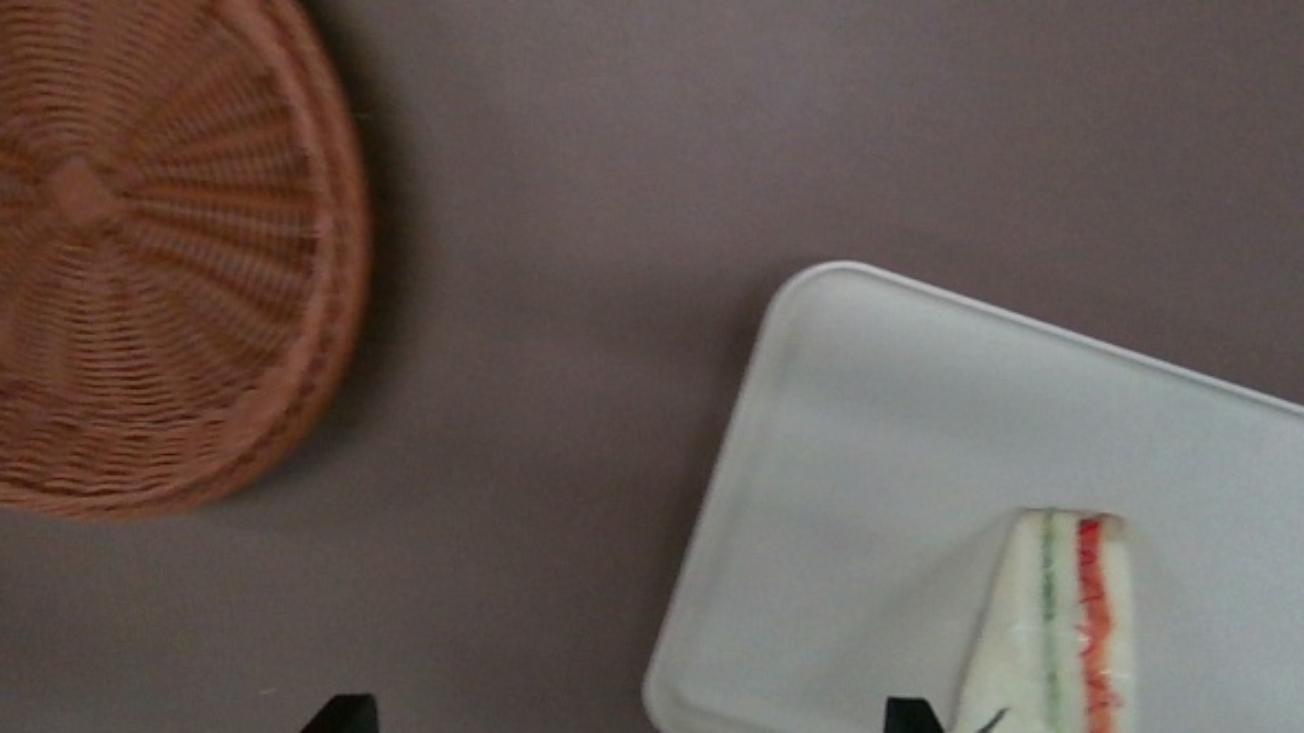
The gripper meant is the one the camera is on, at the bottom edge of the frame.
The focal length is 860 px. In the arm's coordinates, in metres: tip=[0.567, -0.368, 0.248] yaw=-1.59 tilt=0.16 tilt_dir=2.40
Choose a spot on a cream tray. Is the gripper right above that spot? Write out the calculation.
Cream tray: at (873, 489)
Going straight down, the gripper lands at: (727, 396)
Gap right in the image ~ 0.070 m
Gap up in the image ~ -0.045 m
Image right, in the arm's axes = (cos(yaw), sin(yaw)) = (cos(-1.59), sin(-1.59)) = (-0.019, -1.000)
Image up, in the arm's axes = (-sin(yaw), cos(yaw)) = (1.000, -0.019)
Move = gap right * image right + gap up * image up = 0.070 * (-0.019, -1.000) + (-0.045) * (1.000, -0.019) = (-0.046, -0.069) m
New position = tip + move = (0.567, -0.368) + (-0.046, -0.069) = (0.521, -0.437) m
Distance to move = sqrt((-0.046)**2 + (-0.069)**2) = 0.083 m
Lined up (within 0.02 m)? 0.083 >= 0.02, so no
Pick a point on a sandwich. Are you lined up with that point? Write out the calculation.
Sandwich: at (1060, 663)
Going straight down, the gripper lands at: (727, 396)
Gap right in the image ~ 0.151 m
Gap up in the image ~ -0.109 m
Image right, in the arm's axes = (cos(yaw), sin(yaw)) = (cos(-1.59), sin(-1.59)) = (-0.019, -1.000)
Image up, in the arm's axes = (-sin(yaw), cos(yaw)) = (1.000, -0.019)
Move = gap right * image right + gap up * image up = 0.151 * (-0.019, -1.000) + (-0.109) * (1.000, -0.019) = (-0.112, -0.149) m
New position = tip + move = (0.567, -0.368) + (-0.112, -0.149) = (0.455, -0.517) m
Distance to move = sqrt((-0.112)**2 + (-0.149)**2) = 0.186 m
Lined up (within 0.02 m)? 0.186 >= 0.02, so no
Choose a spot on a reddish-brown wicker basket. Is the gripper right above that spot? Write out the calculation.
Reddish-brown wicker basket: at (146, 201)
Going straight down, the gripper lands at: (727, 396)
Gap right in the image ~ -0.261 m
Gap up in the image ~ 0.091 m
Image right, in the arm's axes = (cos(yaw), sin(yaw)) = (cos(-1.59), sin(-1.59)) = (-0.019, -1.000)
Image up, in the arm's axes = (-sin(yaw), cos(yaw)) = (1.000, -0.019)
Move = gap right * image right + gap up * image up = -0.261 * (-0.019, -1.000) + 0.091 * (1.000, -0.019) = (0.096, 0.259) m
New position = tip + move = (0.567, -0.368) + (0.096, 0.259) = (0.663, -0.109) m
Distance to move = sqrt(0.096**2 + 0.259**2) = 0.276 m
Lined up (within 0.02 m)? 0.276 >= 0.02, so no
